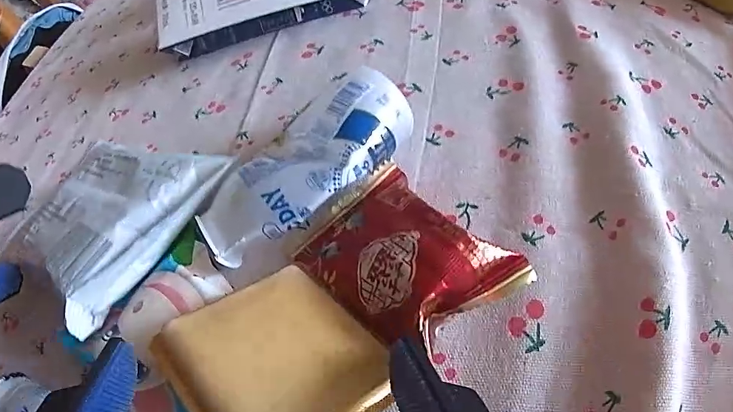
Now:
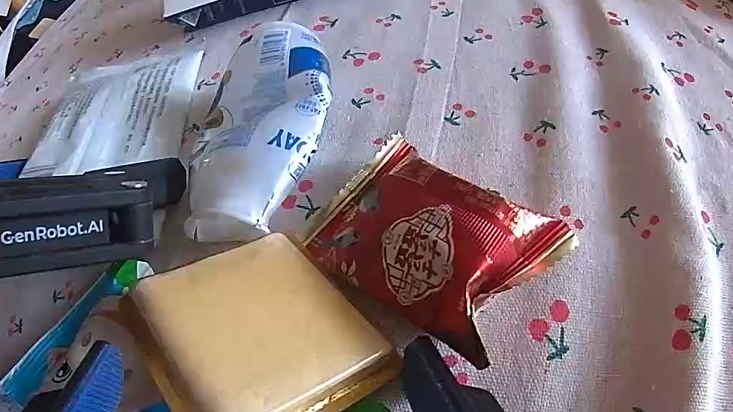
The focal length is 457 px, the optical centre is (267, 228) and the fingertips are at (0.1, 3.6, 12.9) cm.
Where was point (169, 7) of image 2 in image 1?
[164, 39]
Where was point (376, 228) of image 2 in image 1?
[356, 245]
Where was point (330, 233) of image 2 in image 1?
[319, 244]
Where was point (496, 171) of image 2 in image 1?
[474, 186]
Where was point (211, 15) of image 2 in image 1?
[204, 44]
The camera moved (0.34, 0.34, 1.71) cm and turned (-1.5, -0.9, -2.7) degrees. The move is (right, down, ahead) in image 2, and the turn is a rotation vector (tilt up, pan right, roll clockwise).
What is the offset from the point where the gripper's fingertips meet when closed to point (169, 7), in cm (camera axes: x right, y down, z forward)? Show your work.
In image 1: (164, 39)
Lens distortion: too large to triangulate
Depth by eye ≈ 24.5 cm
Right of the camera ≈ -5.8 cm
Down from the camera ≈ -13.2 cm
From the fingertips = (right, down, depth) - fingertips = (-5.8, -13.2, 24.5) - (0.1, 3.6, 12.9) = (-5.9, -16.8, 11.6) cm
Between the fingers? no
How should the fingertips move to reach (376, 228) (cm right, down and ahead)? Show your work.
In image 1: (356, 245)
Lens distortion: too large to triangulate
Depth by eye ≈ 12.6 cm
Right of the camera = (x - centre x) · depth / focal length = (376 - 267) · 12.6 / 457 = 3.0 cm
Down from the camera = (y - centre y) · depth / focal length = (228 - 228) · 12.6 / 457 = 0.0 cm
From the fingertips = (right, down, depth) - fingertips = (3.0, 0.0, 12.6) - (0.1, 3.6, 12.9) = (2.9, -3.6, -0.3) cm
Between the fingers? no
